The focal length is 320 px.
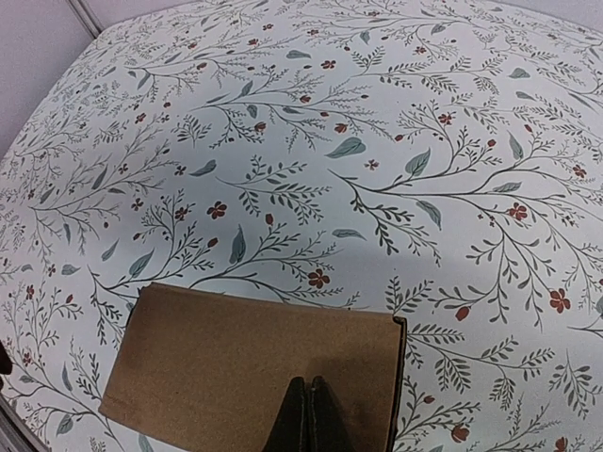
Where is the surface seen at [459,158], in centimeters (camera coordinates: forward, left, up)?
(24.1, -13.0, 5.4)

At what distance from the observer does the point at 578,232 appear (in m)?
0.192

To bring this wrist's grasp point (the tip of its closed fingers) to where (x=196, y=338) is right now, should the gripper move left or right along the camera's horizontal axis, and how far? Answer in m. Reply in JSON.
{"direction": "left", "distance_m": 0.041}

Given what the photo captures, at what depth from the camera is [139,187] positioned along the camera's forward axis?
0.296 metres

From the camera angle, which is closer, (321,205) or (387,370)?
(387,370)

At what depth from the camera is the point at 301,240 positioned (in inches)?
9.29

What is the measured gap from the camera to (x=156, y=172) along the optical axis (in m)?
0.299

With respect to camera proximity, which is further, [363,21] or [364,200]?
[363,21]

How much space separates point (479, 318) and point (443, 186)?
10.4cm

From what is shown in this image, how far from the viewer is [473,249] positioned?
20.7 cm

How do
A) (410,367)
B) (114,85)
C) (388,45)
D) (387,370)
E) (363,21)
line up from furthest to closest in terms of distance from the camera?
(114,85), (363,21), (388,45), (410,367), (387,370)

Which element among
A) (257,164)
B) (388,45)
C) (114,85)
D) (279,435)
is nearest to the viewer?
(279,435)

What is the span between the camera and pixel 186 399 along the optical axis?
0.097 meters

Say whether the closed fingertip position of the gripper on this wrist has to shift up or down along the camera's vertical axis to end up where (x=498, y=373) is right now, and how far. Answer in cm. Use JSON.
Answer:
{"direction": "down", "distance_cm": 4.4}

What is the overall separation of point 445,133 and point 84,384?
38.8 centimetres

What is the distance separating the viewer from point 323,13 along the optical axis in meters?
0.383

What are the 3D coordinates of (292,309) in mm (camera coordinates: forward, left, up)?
(113, 4, -31)

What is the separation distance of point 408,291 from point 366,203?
0.073 metres

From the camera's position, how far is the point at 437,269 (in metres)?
0.207

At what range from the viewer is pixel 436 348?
0.184 metres

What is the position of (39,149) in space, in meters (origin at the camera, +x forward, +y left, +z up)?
(0.398, 0.437, 0.124)

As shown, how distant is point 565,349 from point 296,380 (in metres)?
0.203

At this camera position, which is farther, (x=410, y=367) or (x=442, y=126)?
(x=442, y=126)

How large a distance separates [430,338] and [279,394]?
0.426 ft

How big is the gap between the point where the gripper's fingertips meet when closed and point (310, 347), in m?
0.015

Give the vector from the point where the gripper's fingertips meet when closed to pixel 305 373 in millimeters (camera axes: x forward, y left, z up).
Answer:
(6, 0, 3)

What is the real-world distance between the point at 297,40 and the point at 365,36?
0.279 ft
